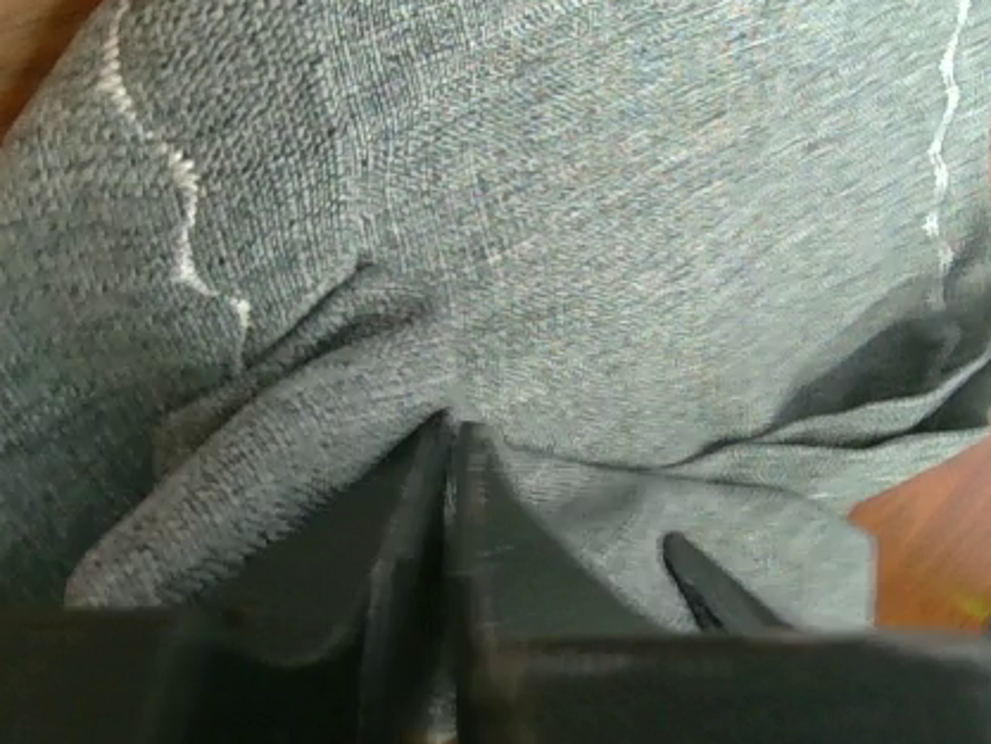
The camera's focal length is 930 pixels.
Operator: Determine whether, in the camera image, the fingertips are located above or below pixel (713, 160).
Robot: Below.
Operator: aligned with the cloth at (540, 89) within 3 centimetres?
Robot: no
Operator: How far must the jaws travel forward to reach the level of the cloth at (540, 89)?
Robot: Roughly 0.038 metres.
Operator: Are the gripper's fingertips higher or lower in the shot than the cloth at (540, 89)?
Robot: Lower.
